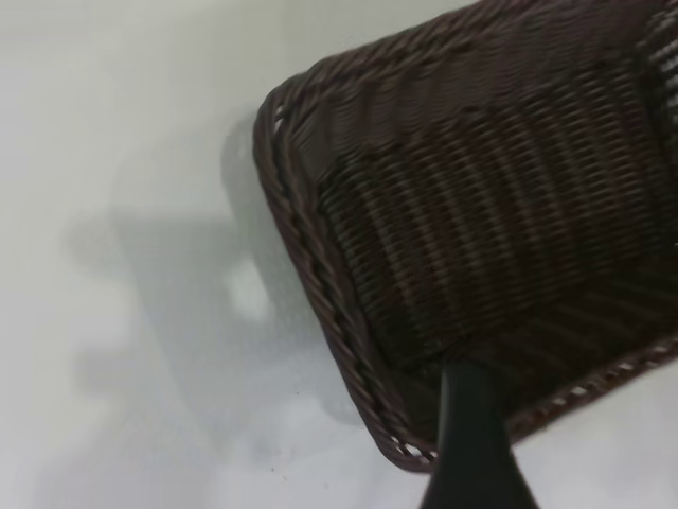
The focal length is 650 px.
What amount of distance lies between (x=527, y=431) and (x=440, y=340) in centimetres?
9.7

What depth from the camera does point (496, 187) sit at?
403 millimetres

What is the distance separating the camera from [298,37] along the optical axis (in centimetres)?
39.4

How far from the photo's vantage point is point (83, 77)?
366 millimetres

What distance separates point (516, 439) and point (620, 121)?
0.743ft

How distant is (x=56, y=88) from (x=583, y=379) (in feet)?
1.040

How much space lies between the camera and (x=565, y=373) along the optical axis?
0.324m

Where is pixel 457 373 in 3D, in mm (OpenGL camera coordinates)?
(20, -20, -119)

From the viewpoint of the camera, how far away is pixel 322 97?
0.289 m

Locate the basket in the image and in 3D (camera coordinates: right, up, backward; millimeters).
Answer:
(499, 212), at (95, 31, -404)

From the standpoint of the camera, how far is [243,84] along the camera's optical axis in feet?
1.269

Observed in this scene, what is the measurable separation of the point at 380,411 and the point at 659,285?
19.4 centimetres

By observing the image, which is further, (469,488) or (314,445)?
(314,445)

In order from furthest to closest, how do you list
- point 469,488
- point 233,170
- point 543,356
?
point 233,170
point 543,356
point 469,488

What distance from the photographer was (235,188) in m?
0.386

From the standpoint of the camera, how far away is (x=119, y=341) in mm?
371

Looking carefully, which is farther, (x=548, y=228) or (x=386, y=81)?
(x=548, y=228)

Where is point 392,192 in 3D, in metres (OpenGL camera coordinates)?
(0.028, 0.042, -0.391)
